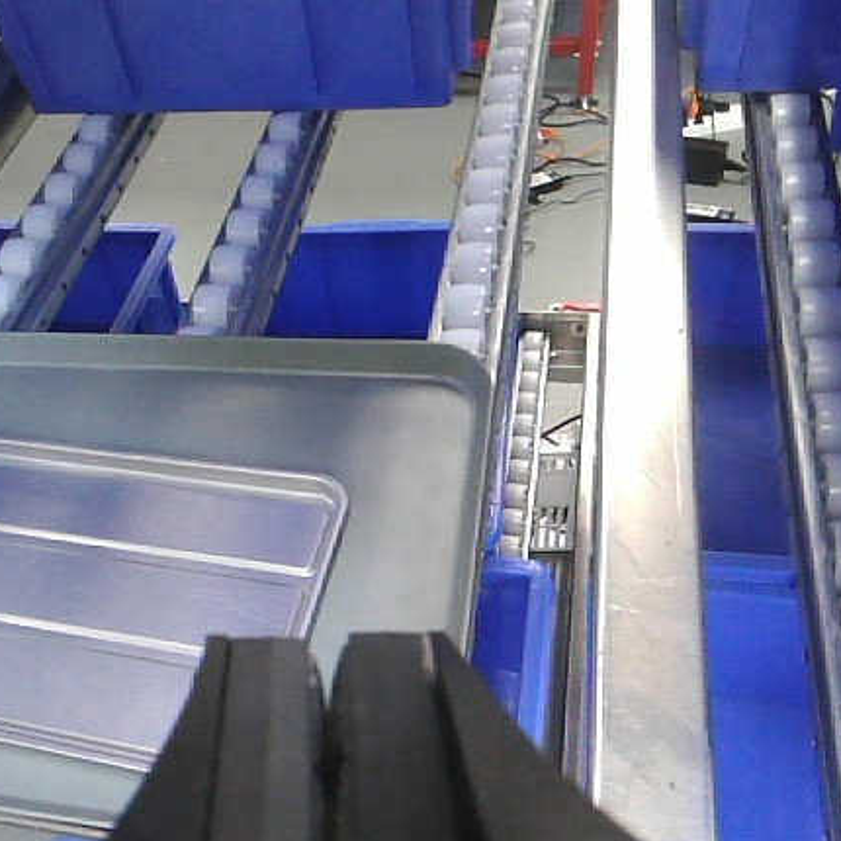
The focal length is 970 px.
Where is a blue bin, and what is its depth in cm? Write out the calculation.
Pixel: (102, 57)
Edge pixels: (12, 56), (468, 56)
Apparent span = 468 − 12 = 456 px
Physical span ≈ 31.1 cm
Distance = focal length × physical span ÷ apparent span = 970 × 31.1 ÷ 456 = 66.2 cm
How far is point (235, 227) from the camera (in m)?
0.59
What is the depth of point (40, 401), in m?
0.49
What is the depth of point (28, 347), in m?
0.51
